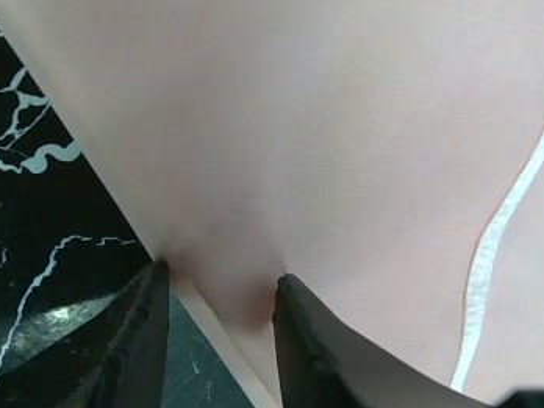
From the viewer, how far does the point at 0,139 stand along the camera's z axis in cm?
12.5

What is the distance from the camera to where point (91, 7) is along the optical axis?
0.115m

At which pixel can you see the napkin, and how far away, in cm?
(343, 42), 13.9 cm

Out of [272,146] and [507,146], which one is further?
[507,146]

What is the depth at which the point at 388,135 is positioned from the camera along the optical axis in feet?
0.502

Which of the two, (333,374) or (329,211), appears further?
(329,211)

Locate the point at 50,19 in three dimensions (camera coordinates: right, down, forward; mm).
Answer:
(-42, -35, 113)

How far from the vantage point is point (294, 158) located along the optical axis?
14.4cm

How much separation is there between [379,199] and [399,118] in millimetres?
21

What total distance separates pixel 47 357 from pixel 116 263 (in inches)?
2.31

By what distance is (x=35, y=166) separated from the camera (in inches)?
5.11

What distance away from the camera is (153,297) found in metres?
0.123

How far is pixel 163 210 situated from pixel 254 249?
0.082 feet

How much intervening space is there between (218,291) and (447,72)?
78mm

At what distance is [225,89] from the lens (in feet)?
0.433

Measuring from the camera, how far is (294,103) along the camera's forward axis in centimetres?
13.9

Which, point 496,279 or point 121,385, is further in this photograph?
point 496,279

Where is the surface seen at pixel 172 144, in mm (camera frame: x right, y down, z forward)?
(-22, -13, 132)
